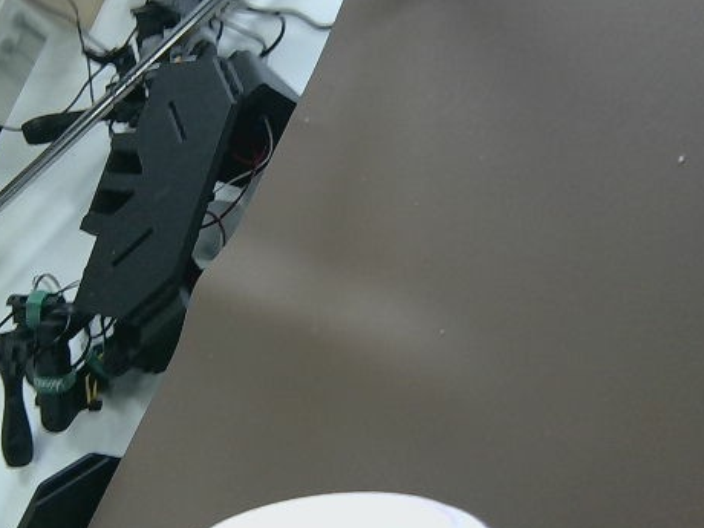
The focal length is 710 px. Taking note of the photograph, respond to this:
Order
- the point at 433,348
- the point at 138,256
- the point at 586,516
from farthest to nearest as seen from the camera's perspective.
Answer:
the point at 138,256 > the point at 433,348 > the point at 586,516

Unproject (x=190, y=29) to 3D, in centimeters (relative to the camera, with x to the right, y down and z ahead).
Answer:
(-17.8, -25.8, 78.6)

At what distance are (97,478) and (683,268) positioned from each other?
44.8 cm

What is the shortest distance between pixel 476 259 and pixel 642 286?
98 millimetres

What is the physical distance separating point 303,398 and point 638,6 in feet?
1.067

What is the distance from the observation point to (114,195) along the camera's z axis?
64.7 cm

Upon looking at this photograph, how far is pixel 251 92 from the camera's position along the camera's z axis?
61.0 centimetres

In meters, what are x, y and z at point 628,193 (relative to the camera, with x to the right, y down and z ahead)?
(0.156, -0.039, 0.417)

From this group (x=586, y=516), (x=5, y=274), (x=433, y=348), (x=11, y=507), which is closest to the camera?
(x=586, y=516)

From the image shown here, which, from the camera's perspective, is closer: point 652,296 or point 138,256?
point 652,296

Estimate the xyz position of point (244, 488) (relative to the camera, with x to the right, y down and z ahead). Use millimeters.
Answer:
(-75, 156, 484)

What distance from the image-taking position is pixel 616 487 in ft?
1.204

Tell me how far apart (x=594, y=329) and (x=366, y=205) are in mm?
183

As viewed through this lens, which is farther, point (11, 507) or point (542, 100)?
point (11, 507)

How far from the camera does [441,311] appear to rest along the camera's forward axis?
17.82 inches

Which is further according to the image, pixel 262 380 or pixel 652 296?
pixel 262 380

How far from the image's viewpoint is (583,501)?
37.2 cm

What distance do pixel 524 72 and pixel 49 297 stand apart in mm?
495

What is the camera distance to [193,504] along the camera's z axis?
1.649 feet

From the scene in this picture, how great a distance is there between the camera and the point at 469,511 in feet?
1.314

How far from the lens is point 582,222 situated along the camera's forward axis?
0.426 metres

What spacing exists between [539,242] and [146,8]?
61.5cm

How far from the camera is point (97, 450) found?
0.695 metres
